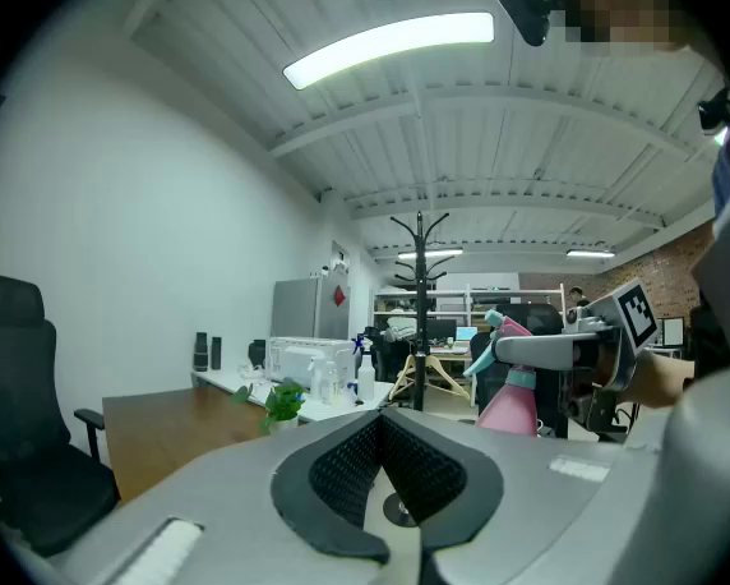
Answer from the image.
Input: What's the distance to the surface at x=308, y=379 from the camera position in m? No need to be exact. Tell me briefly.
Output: Looking through the camera, the surface at x=308, y=379 is about 0.9m away.
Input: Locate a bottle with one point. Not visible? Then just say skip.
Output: x=511, y=406
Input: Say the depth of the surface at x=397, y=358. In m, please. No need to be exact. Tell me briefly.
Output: Relative to the camera, the surface at x=397, y=358 sits at a depth of 1.9m.
